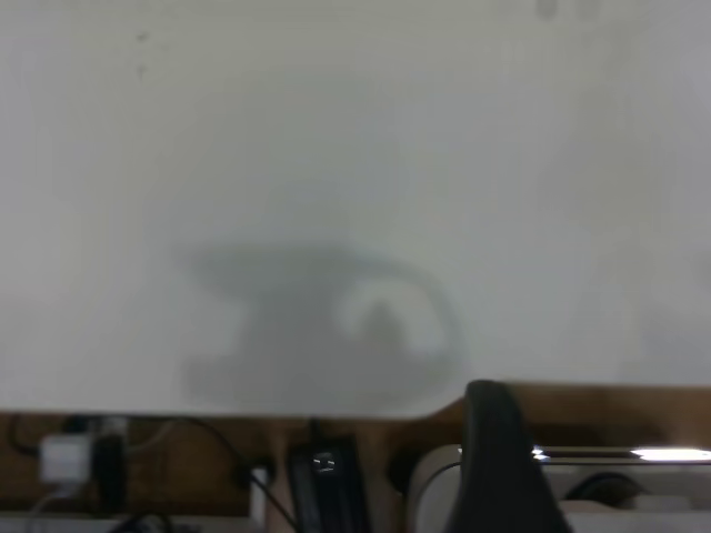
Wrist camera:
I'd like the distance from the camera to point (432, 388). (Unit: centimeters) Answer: 43.1
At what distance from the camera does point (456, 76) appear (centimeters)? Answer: 43.2
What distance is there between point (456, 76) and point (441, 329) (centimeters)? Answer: 16.1
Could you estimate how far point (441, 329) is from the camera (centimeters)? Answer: 43.1
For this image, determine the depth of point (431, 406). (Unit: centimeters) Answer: 43.1
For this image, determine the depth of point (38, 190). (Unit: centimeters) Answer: 42.3
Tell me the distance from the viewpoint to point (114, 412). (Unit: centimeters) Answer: 42.6
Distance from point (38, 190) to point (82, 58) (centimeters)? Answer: 8.6
